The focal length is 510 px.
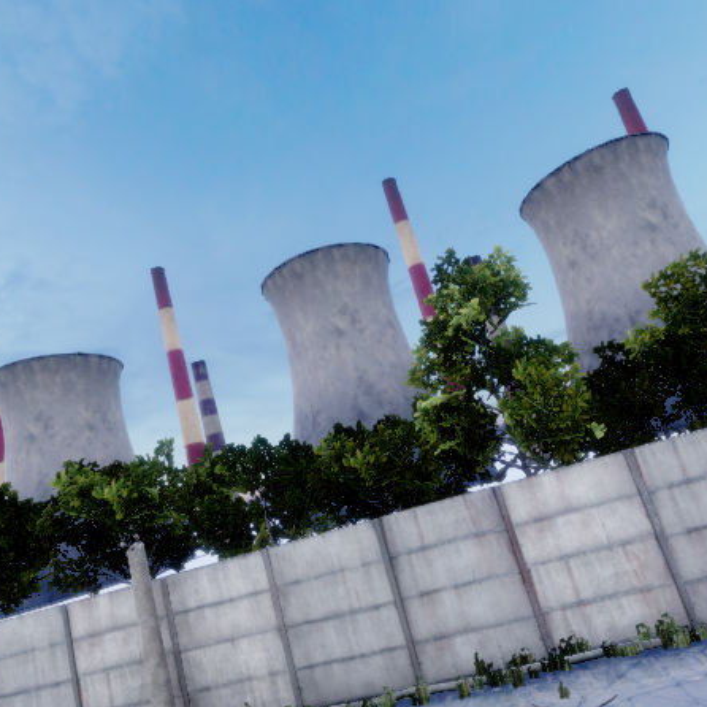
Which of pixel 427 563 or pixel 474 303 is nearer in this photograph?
pixel 427 563

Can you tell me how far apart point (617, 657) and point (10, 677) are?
1505 cm

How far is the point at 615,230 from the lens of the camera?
78.3 m

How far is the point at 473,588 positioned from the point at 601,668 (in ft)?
9.15

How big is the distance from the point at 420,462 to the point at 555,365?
4.78 metres

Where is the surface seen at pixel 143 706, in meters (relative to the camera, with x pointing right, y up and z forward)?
(-5.22, -8.82, 12.21)

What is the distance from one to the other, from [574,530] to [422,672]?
445 centimetres

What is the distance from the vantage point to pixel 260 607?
39.4 feet

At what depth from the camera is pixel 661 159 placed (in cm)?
8121

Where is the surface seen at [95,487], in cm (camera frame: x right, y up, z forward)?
(-925, -489, 1808)

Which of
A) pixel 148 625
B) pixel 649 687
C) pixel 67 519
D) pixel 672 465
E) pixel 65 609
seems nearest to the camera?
pixel 649 687

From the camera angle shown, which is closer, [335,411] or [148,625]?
[148,625]

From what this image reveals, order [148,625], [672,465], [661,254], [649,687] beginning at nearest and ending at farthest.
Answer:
[649,687], [672,465], [148,625], [661,254]

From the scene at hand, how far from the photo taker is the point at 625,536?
1062 cm

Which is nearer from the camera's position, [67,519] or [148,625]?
[148,625]

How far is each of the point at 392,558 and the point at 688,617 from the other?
243 inches

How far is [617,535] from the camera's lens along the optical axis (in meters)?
10.7

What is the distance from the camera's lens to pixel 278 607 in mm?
11864

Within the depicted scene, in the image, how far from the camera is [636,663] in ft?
30.5

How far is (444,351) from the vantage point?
14191 millimetres

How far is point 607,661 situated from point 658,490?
3611 mm

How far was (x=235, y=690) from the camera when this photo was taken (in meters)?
11.8

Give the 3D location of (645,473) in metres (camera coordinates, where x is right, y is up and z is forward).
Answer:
(6.28, -2.61, 10.71)
